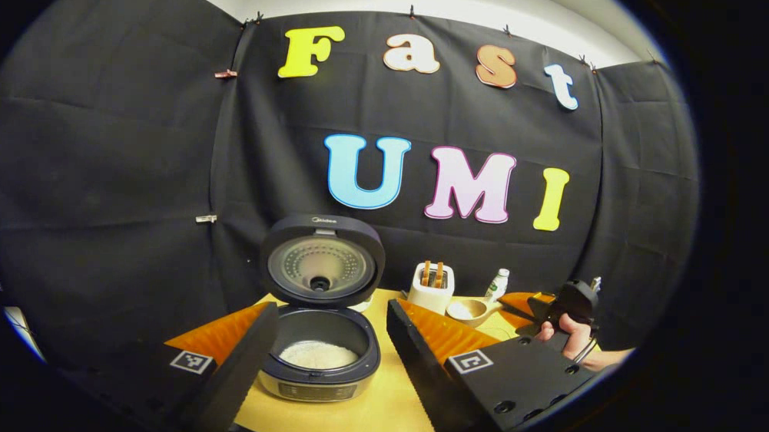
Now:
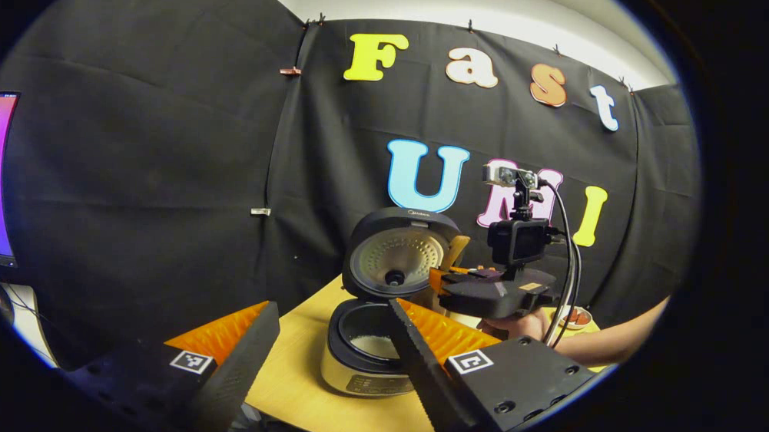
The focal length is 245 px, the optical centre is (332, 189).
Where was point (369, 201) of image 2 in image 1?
[311, 200]
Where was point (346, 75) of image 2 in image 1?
[280, 73]
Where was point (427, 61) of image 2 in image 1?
[364, 50]
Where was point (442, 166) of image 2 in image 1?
[382, 159]
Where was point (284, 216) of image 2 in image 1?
[231, 221]
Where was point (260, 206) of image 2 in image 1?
[205, 214]
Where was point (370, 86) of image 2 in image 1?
[305, 82]
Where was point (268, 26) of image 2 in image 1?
[201, 31]
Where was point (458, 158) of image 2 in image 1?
[398, 149]
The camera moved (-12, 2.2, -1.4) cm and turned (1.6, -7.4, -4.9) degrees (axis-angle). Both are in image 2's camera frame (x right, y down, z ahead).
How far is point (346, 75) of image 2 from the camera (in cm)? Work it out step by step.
In image 1: (280, 73)
Lens distortion: too large to triangulate
Depth: about 104.3 cm
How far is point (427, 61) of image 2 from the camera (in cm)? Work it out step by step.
In image 1: (364, 50)
Lens distortion: too large to triangulate
Depth: about 92.0 cm
